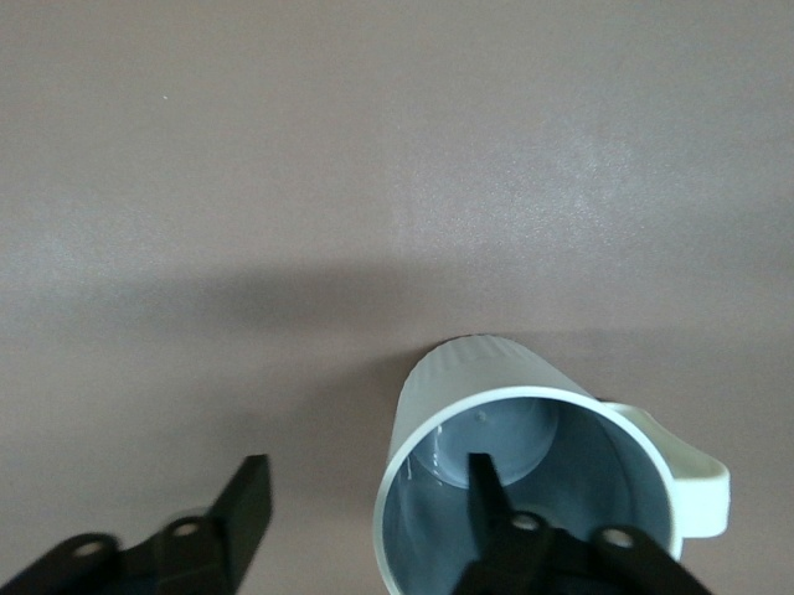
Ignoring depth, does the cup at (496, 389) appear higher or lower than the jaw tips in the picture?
Higher
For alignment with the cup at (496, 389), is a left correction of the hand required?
No
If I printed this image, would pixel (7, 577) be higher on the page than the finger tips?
No
